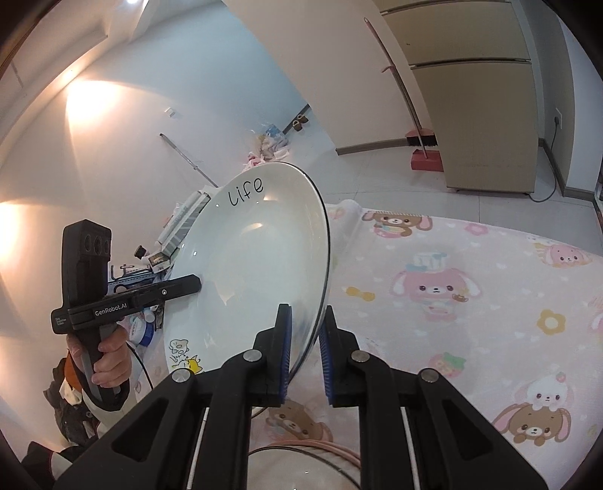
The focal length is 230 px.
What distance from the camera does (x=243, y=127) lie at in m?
2.434

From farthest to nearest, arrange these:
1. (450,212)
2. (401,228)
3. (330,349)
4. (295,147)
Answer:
(295,147), (450,212), (401,228), (330,349)

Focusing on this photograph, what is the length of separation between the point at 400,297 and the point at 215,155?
252.6 cm

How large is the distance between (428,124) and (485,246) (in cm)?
117.9

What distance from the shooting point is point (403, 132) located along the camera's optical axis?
1.300m

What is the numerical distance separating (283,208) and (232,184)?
7.2 centimetres

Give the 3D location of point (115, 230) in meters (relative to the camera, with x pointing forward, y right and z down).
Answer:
(1.622, -1.695, -0.197)

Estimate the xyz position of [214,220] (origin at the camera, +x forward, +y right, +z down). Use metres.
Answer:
(0.221, -0.087, -0.031)

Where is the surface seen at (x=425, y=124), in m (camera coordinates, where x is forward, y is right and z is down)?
(0.997, 0.688, -0.703)

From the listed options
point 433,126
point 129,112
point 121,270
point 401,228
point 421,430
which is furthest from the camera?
point 129,112

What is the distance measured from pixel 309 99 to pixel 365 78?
1.648 ft

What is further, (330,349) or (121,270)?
(121,270)

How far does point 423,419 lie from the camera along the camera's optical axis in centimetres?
4.9

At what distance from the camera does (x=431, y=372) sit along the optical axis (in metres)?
0.063

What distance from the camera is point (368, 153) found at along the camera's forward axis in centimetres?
161.8

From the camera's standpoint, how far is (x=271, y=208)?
0.182 m

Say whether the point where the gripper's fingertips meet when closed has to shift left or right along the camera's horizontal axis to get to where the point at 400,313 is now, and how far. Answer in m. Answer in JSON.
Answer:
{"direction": "right", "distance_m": 0.097}

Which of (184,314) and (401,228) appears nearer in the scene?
(184,314)

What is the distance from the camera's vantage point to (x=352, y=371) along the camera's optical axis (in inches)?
2.81

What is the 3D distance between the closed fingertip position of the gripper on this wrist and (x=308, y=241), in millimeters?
46

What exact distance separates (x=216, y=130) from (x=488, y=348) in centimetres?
274.4

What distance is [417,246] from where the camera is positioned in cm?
23.5

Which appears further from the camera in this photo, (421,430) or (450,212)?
(450,212)

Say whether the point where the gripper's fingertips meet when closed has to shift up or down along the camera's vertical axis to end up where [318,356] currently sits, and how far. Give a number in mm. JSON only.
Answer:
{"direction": "down", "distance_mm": 74}

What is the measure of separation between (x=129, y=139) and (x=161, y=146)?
1.170 ft

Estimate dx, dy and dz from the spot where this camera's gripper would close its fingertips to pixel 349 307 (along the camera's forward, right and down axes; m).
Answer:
(0.113, 0.052, 0.023)

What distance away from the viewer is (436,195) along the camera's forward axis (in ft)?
3.534
